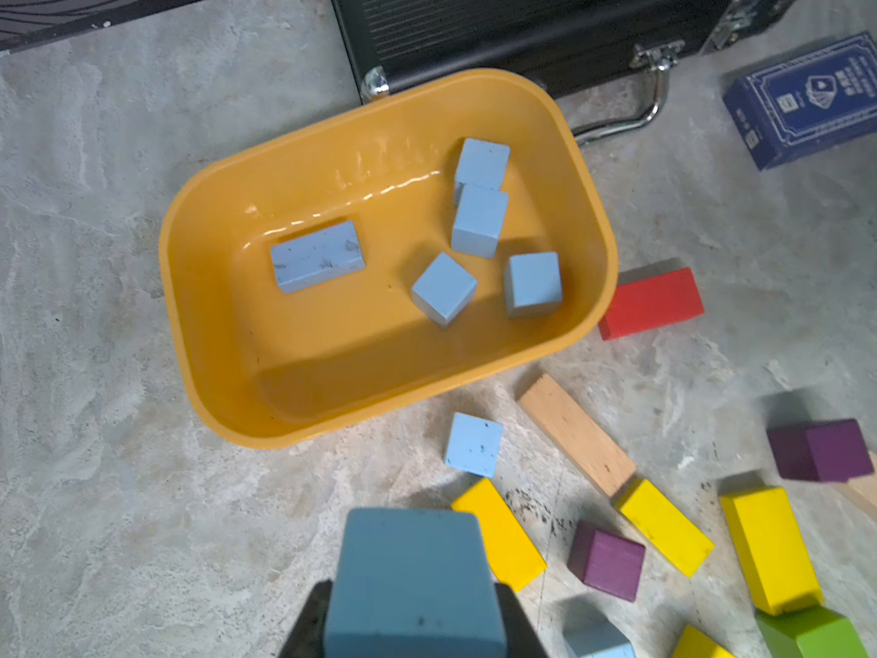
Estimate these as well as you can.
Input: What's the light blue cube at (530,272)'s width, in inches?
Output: 1.3
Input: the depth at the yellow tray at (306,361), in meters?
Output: 0.295
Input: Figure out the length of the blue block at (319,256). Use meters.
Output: 0.060
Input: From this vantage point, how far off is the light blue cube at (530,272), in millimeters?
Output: 264
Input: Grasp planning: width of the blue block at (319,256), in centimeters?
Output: 3.3
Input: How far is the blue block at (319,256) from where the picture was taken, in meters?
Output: 0.291
